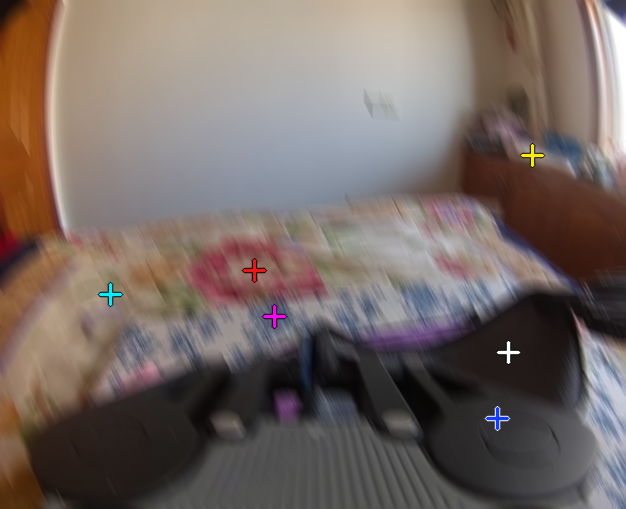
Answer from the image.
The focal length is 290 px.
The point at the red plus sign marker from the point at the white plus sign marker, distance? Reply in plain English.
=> Roughly 46.3 cm.
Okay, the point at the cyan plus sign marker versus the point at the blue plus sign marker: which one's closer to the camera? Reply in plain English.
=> The point at the blue plus sign marker, I think.
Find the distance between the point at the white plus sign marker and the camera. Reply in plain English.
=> The point at the white plus sign marker sits about 20.0 cm away.
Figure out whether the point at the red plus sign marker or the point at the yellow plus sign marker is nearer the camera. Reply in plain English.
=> That would be the point at the red plus sign marker.
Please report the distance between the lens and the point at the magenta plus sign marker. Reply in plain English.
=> 39.4 cm or so.
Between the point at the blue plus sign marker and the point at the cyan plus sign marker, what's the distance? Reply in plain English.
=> That's roughly 59.6 cm.
